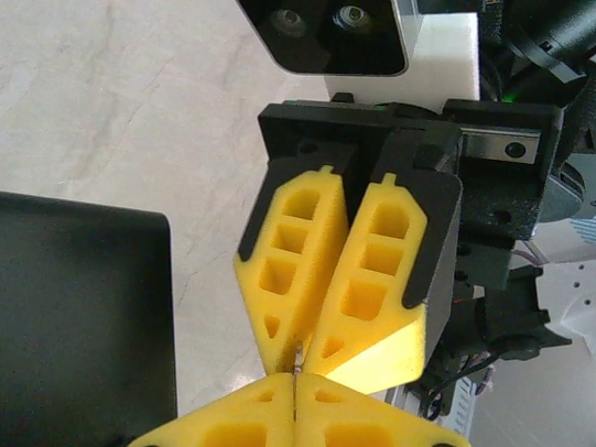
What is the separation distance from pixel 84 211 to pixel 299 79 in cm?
42.9

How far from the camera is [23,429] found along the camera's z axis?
125 millimetres

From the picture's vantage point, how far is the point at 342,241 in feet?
0.452

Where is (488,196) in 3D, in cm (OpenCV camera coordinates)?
(6.2, -0.9, 14.2)

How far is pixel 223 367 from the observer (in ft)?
1.172

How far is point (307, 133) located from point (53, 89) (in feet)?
0.955

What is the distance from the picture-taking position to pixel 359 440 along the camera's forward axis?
0.232ft

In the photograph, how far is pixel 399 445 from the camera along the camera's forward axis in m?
0.064

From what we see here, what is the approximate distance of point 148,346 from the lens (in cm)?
15.6

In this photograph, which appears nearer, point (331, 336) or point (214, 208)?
point (331, 336)

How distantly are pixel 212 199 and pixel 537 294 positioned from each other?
1.090 ft

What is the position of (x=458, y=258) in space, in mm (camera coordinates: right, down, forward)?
(60, 13, 162)

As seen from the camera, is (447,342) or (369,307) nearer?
(369,307)

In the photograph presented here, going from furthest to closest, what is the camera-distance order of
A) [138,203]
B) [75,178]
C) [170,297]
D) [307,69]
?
[138,203], [75,178], [170,297], [307,69]

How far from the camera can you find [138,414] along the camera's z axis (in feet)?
0.480

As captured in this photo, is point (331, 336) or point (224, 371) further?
point (224, 371)

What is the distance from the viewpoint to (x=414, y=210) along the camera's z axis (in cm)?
11.8

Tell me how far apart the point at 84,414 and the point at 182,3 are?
1.461 ft

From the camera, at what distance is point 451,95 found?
142mm

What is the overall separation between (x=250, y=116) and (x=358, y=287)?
385 mm

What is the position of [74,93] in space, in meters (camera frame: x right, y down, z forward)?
(-0.186, -0.108, 0.357)

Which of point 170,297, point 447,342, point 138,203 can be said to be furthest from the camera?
point 447,342

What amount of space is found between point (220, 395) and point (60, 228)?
243 millimetres
